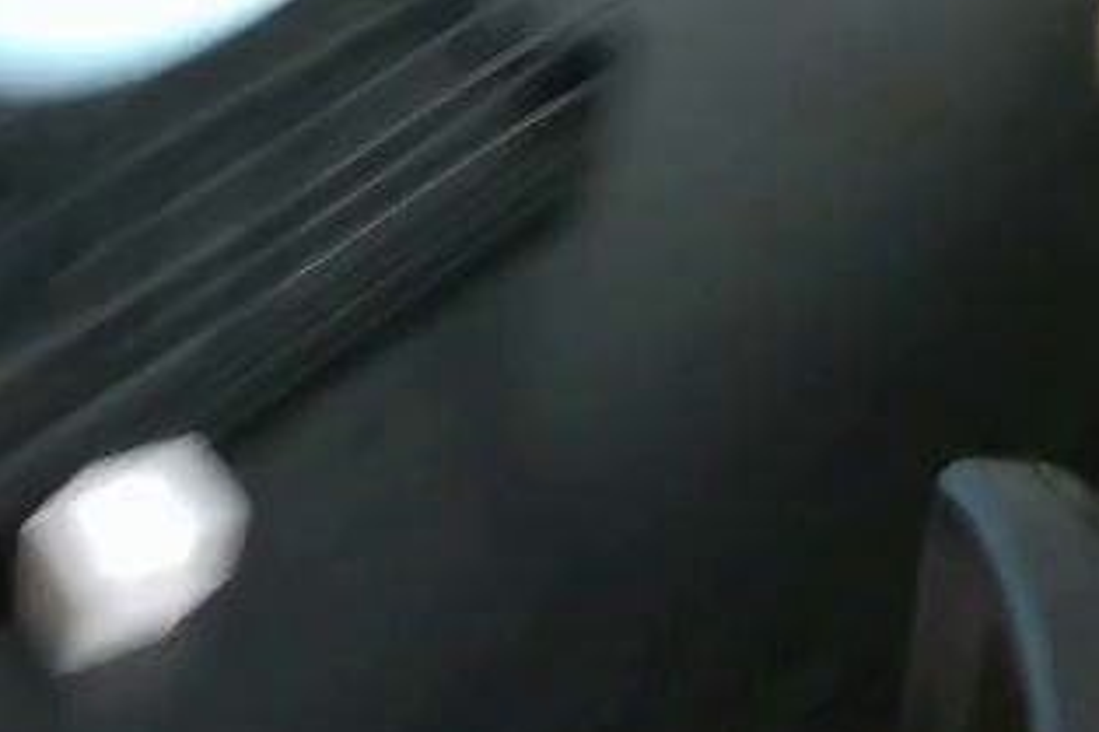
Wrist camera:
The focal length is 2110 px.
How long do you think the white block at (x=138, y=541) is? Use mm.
67 millimeters
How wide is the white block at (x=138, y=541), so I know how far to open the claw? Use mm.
43 millimeters
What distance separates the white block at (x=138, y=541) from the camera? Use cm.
51.3 centimeters
